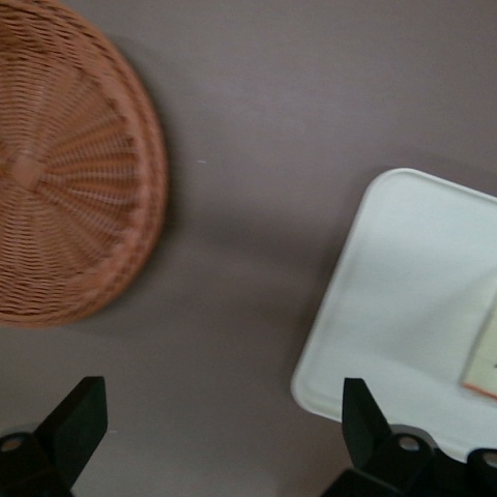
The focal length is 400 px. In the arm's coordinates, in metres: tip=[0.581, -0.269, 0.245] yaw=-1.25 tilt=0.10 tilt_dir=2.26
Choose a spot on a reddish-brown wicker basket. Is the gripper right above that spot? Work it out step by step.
Reddish-brown wicker basket: at (27, 167)
Where the gripper would land: (267, 257)
Gap right in the picture ~ -0.230 m
Gap up in the picture ~ 0.091 m
Picture right, in the arm's axes = (cos(yaw), sin(yaw)) = (cos(-1.25), sin(-1.25)) = (0.315, -0.949)
Picture up, in the arm's axes = (-sin(yaw), cos(yaw)) = (0.949, 0.315)
Move = gap right * picture right + gap up * picture up = -0.230 * (0.315, -0.949) + 0.091 * (0.949, 0.315) = (0.014, 0.247) m
New position = tip + move = (0.581, -0.269) + (0.014, 0.247) = (0.595, -0.022) m
Distance to move = sqrt(0.014**2 + 0.247**2) = 0.247 m
Lined up (within 0.02 m)? 0.247 >= 0.02, so no
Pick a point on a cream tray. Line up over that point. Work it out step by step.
Cream tray: at (410, 280)
Where the gripper would land: (267, 257)
Gap right in the picture ~ 0.140 m
Gap up in the picture ~ -0.022 m
Picture right, in the arm's axes = (cos(yaw), sin(yaw)) = (cos(-1.25), sin(-1.25)) = (0.315, -0.949)
Picture up, in the arm's axes = (-sin(yaw), cos(yaw)) = (0.949, 0.315)
Move = gap right * picture right + gap up * picture up = 0.140 * (0.315, -0.949) + (-0.022) * (0.949, 0.315) = (0.023, -0.140) m
New position = tip + move = (0.581, -0.269) + (0.023, -0.140) = (0.604, -0.409) m
Distance to move = sqrt(0.023**2 + (-0.140)**2) = 0.142 m
Lined up already (within 0.02 m)? 0.142 >= 0.02, so no
